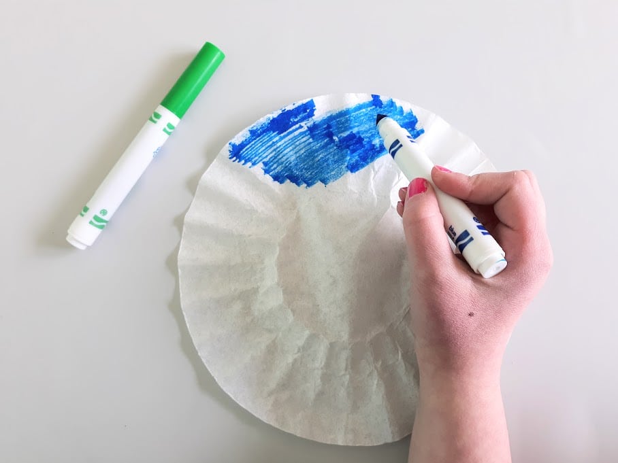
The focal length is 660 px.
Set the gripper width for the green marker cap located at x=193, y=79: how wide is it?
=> roughly 14 millimetres
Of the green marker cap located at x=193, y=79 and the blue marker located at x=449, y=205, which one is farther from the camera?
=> the green marker cap
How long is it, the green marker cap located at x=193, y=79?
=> roughly 45 millimetres
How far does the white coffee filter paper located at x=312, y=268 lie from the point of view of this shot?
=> roughly 376 millimetres
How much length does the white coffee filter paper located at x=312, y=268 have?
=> roughly 192 millimetres
